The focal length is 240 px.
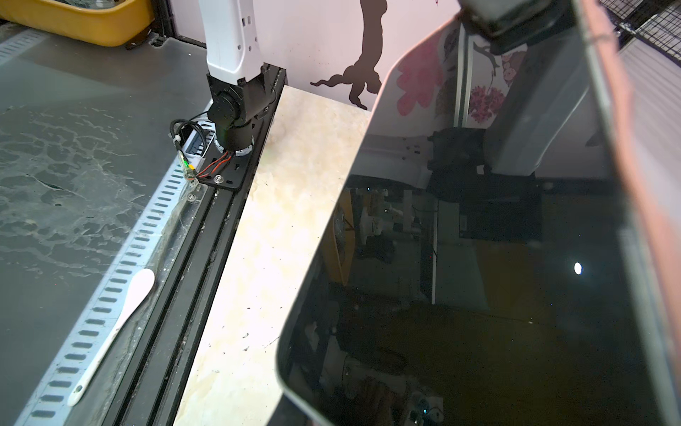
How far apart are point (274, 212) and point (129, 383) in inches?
10.14

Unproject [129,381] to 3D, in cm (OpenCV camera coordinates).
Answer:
(-21.4, 17.9, 25.4)

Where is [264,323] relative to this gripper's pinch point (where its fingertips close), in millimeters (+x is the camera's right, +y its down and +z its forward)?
(-88, 101, 225)

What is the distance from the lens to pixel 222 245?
35.9 cm

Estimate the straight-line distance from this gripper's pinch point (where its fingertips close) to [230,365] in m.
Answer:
0.262

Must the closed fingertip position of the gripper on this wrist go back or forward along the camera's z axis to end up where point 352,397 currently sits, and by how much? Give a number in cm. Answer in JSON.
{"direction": "back", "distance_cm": 3.0}

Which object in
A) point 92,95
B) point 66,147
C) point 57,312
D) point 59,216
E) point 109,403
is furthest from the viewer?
point 92,95

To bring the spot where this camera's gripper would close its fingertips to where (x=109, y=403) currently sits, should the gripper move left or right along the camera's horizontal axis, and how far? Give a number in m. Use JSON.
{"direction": "left", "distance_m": 0.222}

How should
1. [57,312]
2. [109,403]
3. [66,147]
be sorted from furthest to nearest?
[66,147], [57,312], [109,403]

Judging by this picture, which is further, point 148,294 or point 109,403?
point 148,294

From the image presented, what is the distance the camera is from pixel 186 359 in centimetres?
27.9

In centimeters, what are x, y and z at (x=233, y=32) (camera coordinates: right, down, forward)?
(-11.1, -18.3, 27.5)

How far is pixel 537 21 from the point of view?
0.228ft

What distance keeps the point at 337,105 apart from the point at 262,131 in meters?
0.231

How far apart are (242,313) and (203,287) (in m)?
0.065

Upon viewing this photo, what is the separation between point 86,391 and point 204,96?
47.9 centimetres

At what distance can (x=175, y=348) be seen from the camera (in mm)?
282

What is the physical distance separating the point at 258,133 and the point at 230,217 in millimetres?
193

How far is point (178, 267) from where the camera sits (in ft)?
1.068

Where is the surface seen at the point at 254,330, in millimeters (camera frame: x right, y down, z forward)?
(-99, 157, 312)

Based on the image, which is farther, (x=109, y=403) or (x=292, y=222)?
(x=292, y=222)

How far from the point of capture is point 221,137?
40.7cm

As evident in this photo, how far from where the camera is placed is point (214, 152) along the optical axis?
17.10 inches

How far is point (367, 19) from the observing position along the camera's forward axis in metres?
0.571

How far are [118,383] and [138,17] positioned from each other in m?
0.660

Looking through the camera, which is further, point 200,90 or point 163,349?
point 200,90

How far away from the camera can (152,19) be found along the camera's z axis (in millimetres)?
573
